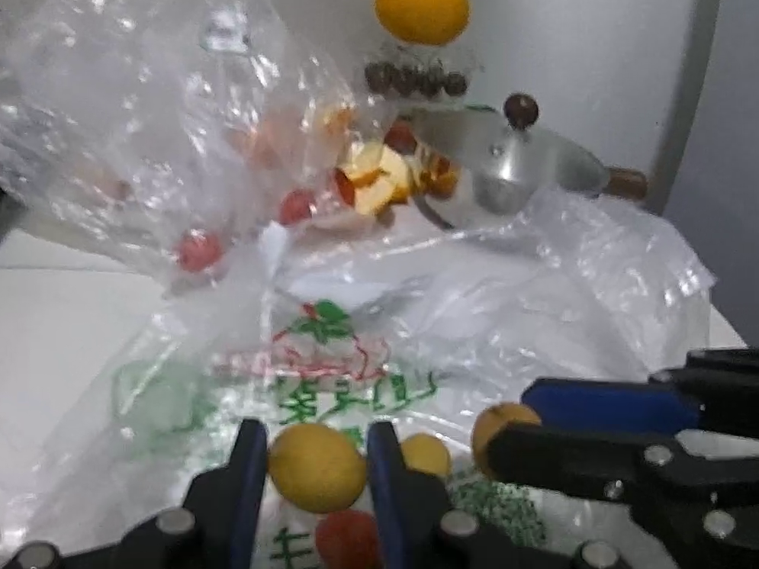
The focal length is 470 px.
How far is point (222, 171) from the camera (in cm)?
26.3
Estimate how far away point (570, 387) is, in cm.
13.3
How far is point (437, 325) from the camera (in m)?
0.214
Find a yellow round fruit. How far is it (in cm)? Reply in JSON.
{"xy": [317, 467], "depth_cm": 11.3}
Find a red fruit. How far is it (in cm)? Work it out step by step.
Pixel: (199, 251)
Opposite edges: (178, 262), (218, 238)
Span in pixels = √((218 - 178)² + (262 - 238)²) = 47 px
Real span ≈ 2.9 cm
Depth = focal length × real span / span in pixels = 470 × 2.9 / 47 = 29.0 cm
